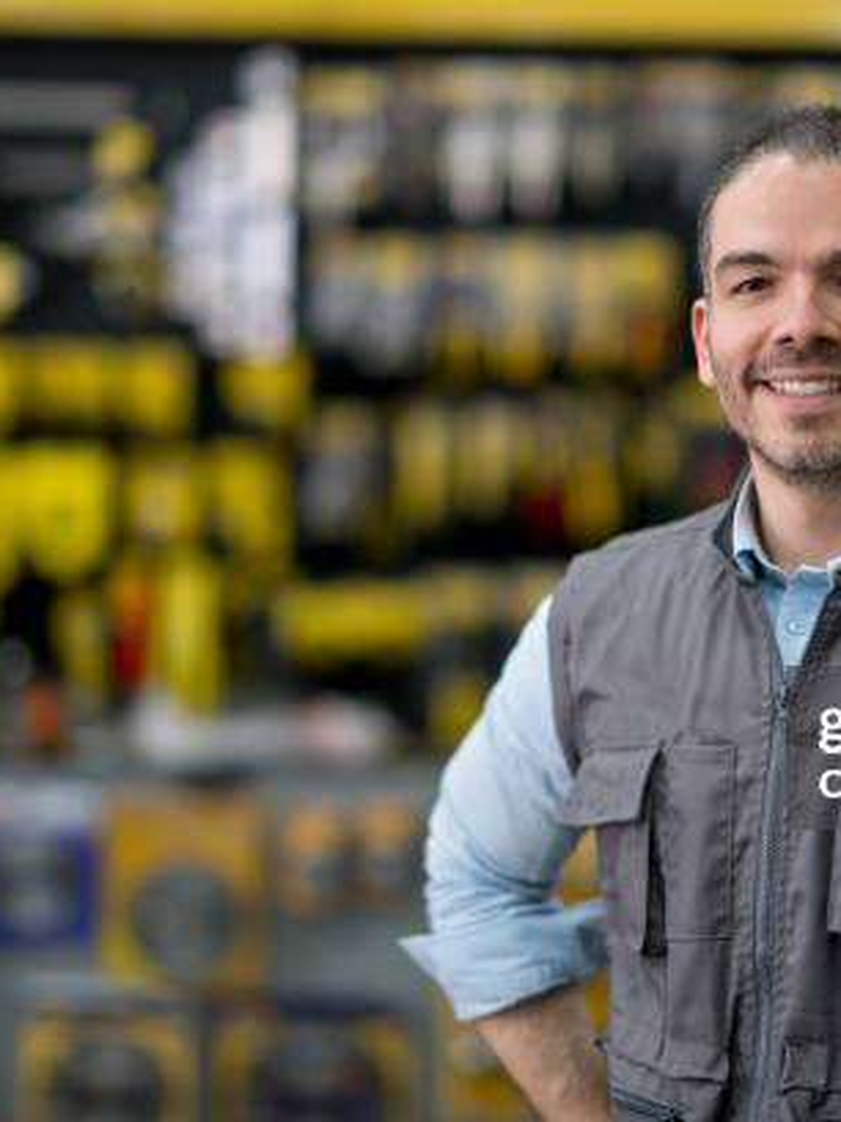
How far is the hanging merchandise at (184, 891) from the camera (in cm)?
317.2
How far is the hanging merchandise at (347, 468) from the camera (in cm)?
523.8
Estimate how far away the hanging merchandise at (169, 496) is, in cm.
522.3
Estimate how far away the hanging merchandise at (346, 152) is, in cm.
525.4
